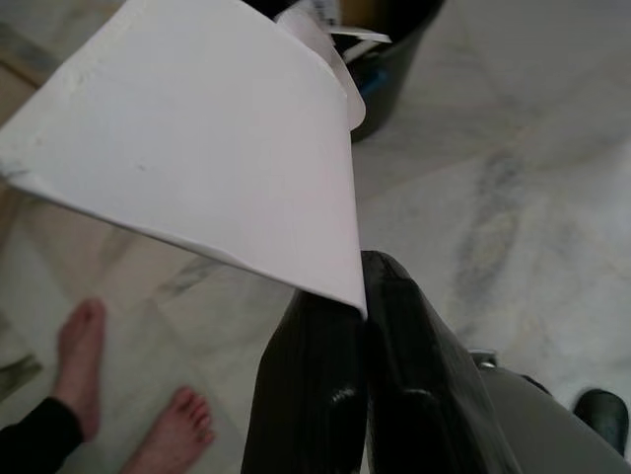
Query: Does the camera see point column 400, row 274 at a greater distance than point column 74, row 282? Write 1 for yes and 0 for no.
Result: 0
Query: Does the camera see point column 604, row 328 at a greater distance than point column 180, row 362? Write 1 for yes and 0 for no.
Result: 0
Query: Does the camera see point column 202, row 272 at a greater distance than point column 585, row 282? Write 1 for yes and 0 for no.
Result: 1
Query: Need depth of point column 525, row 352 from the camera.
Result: 62 cm
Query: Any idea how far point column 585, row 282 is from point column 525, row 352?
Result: 15 cm
